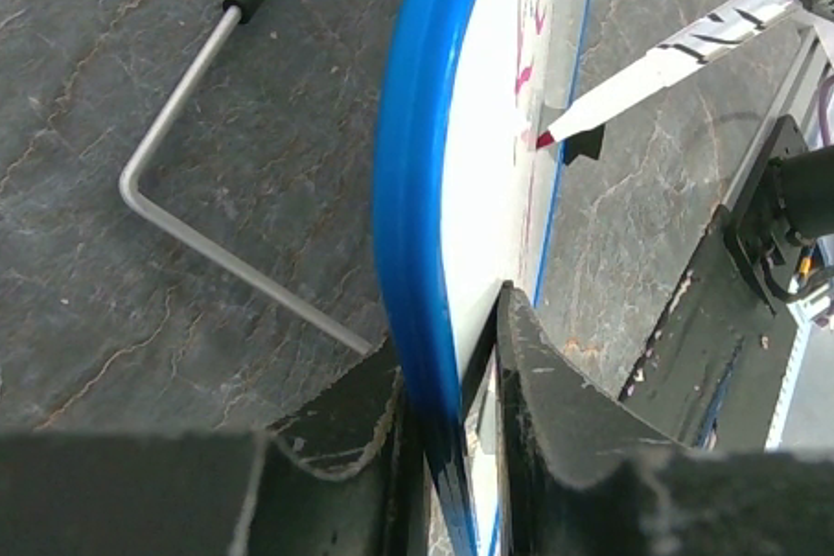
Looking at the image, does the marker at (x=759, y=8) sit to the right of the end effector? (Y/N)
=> Y
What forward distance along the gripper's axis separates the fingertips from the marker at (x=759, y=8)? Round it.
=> roughly 0.06 m
